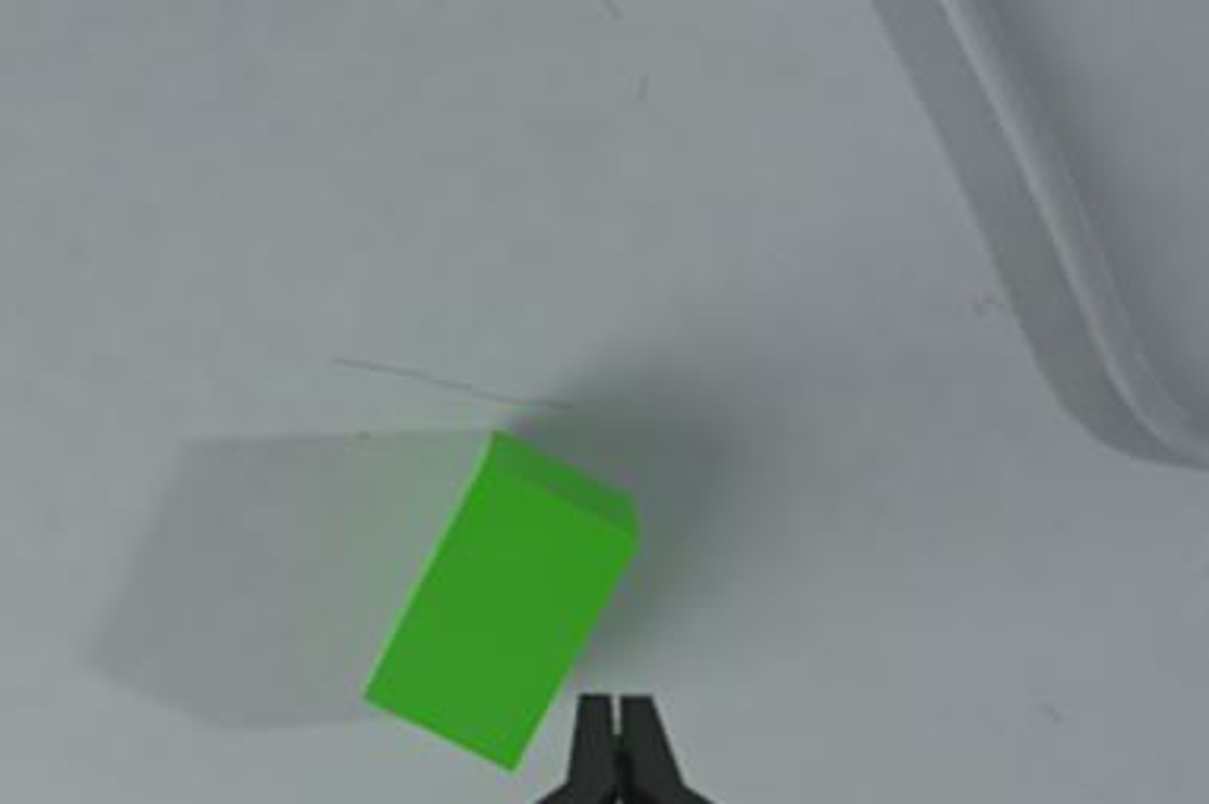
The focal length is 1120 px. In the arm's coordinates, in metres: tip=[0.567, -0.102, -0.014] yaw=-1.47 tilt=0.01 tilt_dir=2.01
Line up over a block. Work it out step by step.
Block: pixel (504, 599)
Spot straight below the gripper: (602, 600)
Error right in the image ≈ -0.017 m
Error up in the image ≈ 0.008 m
Image right, in the arm's axes = (cos(yaw), sin(yaw)) = (cos(-1.47), sin(-1.47)) = (0.101, -0.995)
Image up, in the arm's axes = (-sin(yaw), cos(yaw)) = (0.995, 0.101)
Move = error right · image right + error up · image up = -0.017 · (0.101, -0.995) + 0.008 · (0.995, 0.101) = (0.006, 0.018) m
Goal = tip + move = (0.567, -0.102) + (0.006, 0.018) = (0.573, -0.084) m
Length of the move = √(0.006² + 0.018²) = 0.019 m
Already lined up (within 0.02 m)? 0.019 < 0.02, so yes
